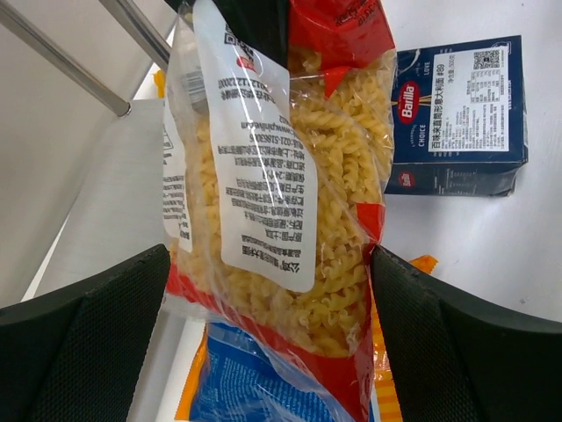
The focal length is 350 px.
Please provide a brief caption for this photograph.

Bag of spiral pasta near a gripper

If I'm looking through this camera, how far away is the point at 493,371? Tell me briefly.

Estimated at 64 mm.

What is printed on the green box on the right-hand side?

The box is dark blue rather than green, and it bears the Barilla name and a white label with Chinese text.

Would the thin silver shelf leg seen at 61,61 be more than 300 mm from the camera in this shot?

yes

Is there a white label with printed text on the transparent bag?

Yes, a white label with printed text is on the transparent bag.

